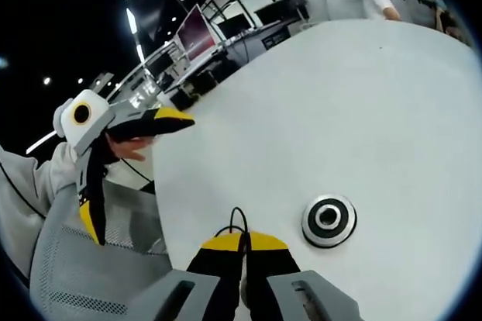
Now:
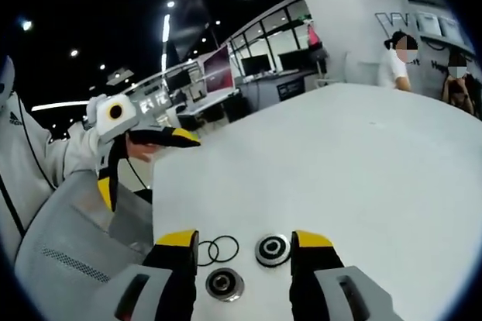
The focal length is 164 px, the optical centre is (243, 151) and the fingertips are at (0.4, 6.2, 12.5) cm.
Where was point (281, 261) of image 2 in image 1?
[344, 237]
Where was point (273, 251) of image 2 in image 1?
[332, 224]
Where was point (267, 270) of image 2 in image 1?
[324, 251]
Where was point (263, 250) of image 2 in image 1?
[314, 222]
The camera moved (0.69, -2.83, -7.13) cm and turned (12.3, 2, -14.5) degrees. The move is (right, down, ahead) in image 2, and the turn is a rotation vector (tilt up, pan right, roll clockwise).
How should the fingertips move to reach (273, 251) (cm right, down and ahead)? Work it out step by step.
Match in image 1: (332, 224)
Lens distortion: too large to triangulate
Estimated depth ≈ 15.3 cm
Right of the camera ≈ 3.4 cm
Down from the camera ≈ 11.0 cm
Offset = (right, down, depth) − fingertips = (3.4, 11.0, 15.3) − (0.4, 6.2, 12.5) = (3.0, 4.8, 2.8) cm
If I closed now, would that point be between the fingertips? no
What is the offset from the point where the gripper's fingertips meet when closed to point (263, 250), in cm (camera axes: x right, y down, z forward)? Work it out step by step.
Match in image 1: (314, 222)
Lens distortion: too large to triangulate
Estimated depth ≈ 16.0 cm
Right of the camera ≈ 2.3 cm
Down from the camera ≈ 11.2 cm
Offset = (right, down, depth) − fingertips = (2.3, 11.2, 16.0) − (0.4, 6.2, 12.5) = (1.9, 5.0, 3.5) cm
If I closed now, would that point be between the fingertips? no
